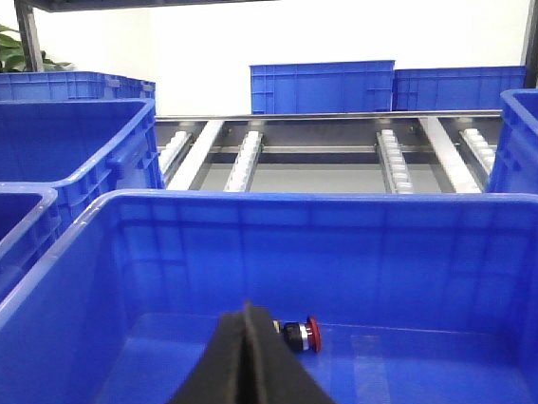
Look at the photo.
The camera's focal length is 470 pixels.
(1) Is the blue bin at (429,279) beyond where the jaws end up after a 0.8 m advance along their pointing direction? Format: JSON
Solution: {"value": false}
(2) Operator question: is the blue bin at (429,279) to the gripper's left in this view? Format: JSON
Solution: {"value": false}
